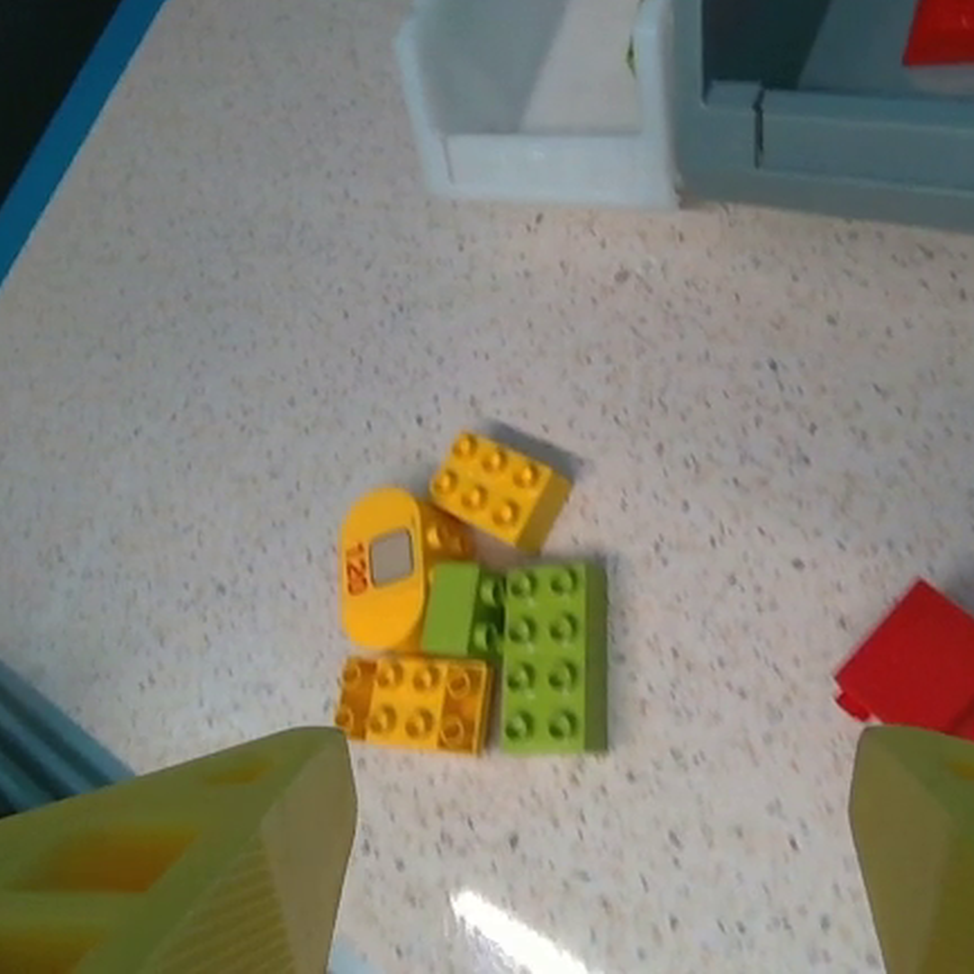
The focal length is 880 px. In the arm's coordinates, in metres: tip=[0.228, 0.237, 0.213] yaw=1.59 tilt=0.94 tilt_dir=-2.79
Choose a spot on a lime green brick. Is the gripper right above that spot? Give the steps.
Lime green brick: pixel (466, 592)
Where the gripper would land: (876, 802)
Offset right in the image ≈ -0.127 m
Offset up in the image ≈ 0.069 m
Image right, in the arm's axes = (cos(yaw), sin(yaw)) = (cos(1.59), sin(1.59)) = (-0.019, 1.000)
Image up, in the arm's axes = (-sin(yaw), cos(yaw)) = (-1.000, -0.019)
Move = offset right · image right + offset up · image up = -0.127 · (-0.019, 1.000) + 0.069 · (-1.000, -0.019) = (-0.067, -0.128) m
New position = tip + move = (0.228, 0.237) + (-0.067, -0.128) = (0.161, 0.109) m
Distance to move = √((-0.067)² + (-0.128)²) = 0.144 m
Lined up (within 0.02 m)? 0.144 ≥ 0.02, so no
